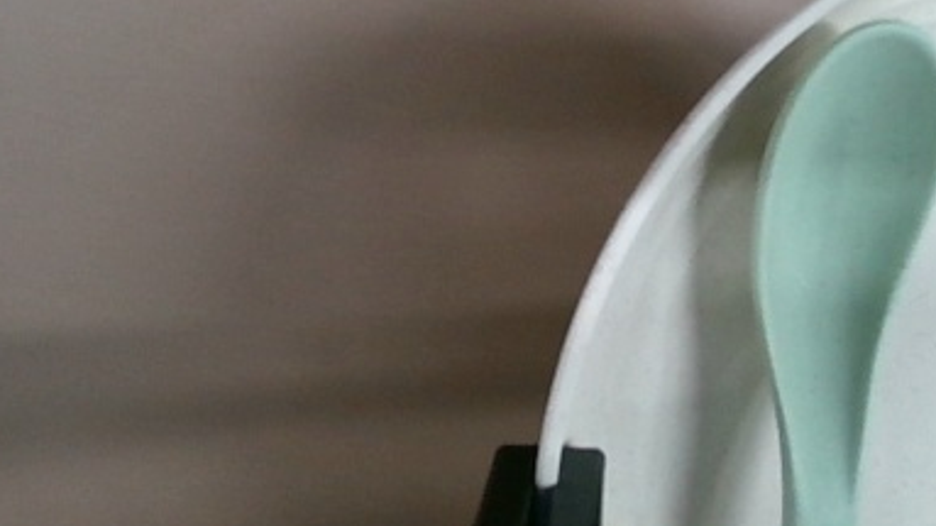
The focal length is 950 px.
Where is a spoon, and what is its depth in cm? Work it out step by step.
Position in the image: (856, 148)
Endpoints: (782, 483), (884, 22)
Size in the image = sqrt((884 - 782)^2 + (483 - 22)^2) = 472 px
Actual size: about 8.5 cm
Depth = focal length * actual size / size in the image = 950 * 8.5 / 472 = 17.1 cm
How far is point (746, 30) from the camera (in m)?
0.28
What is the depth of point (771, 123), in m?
0.17
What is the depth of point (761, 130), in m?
0.17
